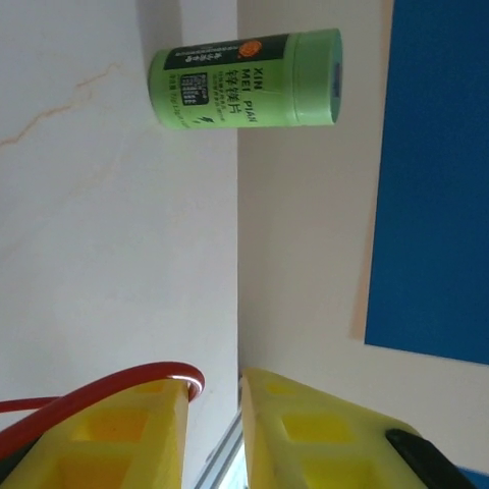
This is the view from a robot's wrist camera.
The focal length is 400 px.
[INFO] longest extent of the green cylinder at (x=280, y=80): 11.1 centimeters
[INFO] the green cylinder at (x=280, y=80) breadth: 4.7 centimeters
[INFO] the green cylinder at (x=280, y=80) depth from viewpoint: 21.1 centimeters
